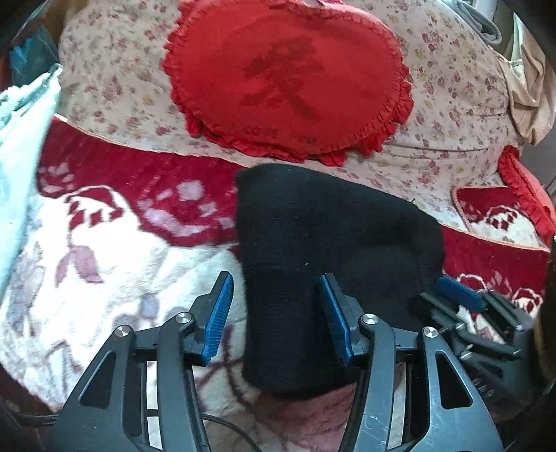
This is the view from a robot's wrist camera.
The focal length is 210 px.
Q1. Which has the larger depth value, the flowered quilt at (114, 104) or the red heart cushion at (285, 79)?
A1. flowered quilt

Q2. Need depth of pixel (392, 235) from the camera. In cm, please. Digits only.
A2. 16

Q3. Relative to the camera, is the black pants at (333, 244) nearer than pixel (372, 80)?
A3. Yes

